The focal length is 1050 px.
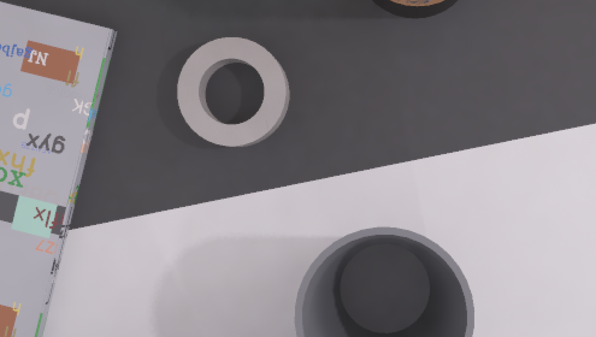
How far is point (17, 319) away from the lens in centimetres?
52.8

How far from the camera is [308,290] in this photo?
0.427 m

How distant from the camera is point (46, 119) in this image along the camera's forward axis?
52.7 cm

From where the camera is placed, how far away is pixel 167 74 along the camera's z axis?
53.2cm

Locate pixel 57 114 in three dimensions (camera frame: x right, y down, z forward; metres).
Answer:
(-0.118, -0.026, 0.527)

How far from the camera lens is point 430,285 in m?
0.514

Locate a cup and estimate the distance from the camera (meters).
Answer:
(384, 317), 0.519 meters

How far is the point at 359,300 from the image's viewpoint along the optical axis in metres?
0.520

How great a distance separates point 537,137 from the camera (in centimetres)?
51.6

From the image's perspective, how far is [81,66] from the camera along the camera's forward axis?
20.70 inches
